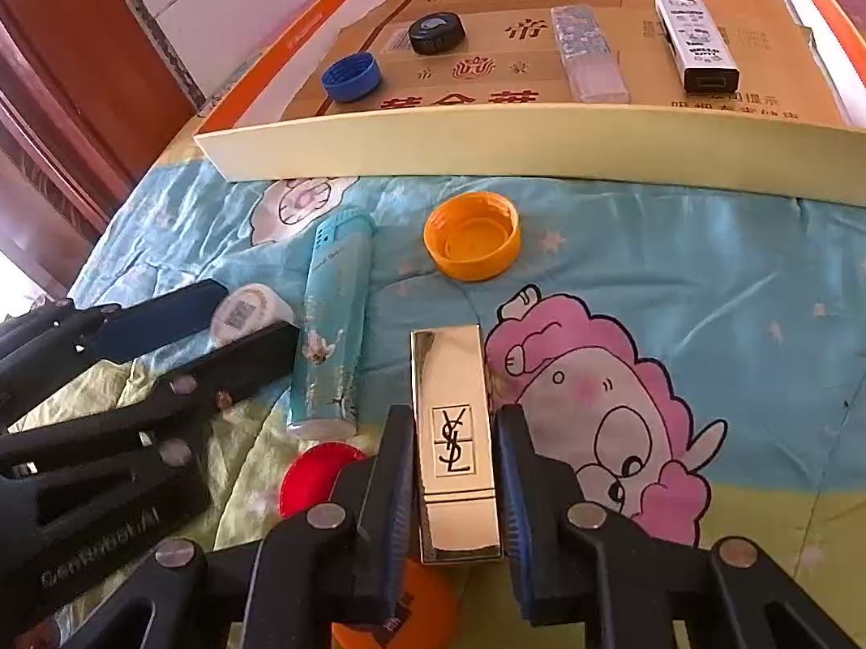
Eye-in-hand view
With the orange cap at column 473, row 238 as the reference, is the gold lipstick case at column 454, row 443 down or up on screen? down
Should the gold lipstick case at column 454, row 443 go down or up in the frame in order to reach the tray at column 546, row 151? up
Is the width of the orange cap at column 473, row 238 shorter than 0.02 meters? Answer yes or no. No.
